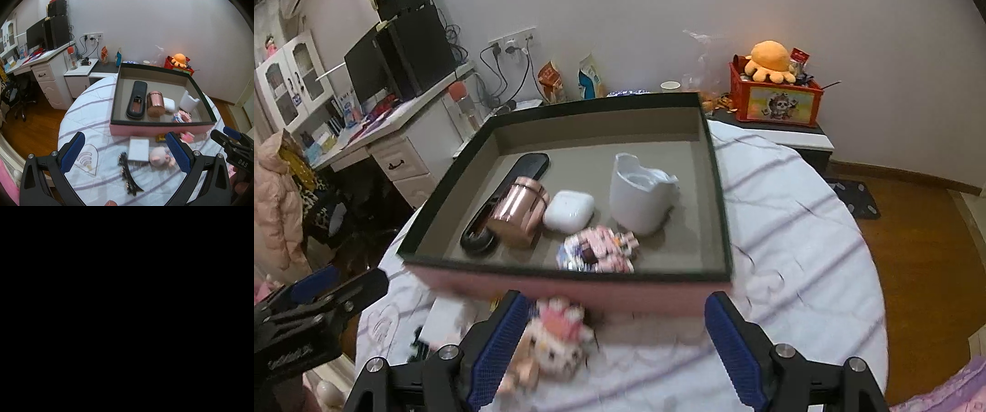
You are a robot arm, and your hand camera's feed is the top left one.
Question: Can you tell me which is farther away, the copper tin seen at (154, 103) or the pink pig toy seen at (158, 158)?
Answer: The copper tin, it's more distant.

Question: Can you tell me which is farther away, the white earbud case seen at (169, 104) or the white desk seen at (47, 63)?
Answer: The white desk, it's more distant.

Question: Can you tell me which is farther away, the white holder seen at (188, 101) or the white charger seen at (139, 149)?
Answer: The white holder, it's more distant.

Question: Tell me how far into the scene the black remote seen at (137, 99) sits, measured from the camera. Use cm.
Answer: About 26.4 centimetres from the camera.

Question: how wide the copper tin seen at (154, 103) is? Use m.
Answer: Best guess: 0.041 metres.

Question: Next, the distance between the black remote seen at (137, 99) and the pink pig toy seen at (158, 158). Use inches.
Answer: Approximately 6.4 inches.

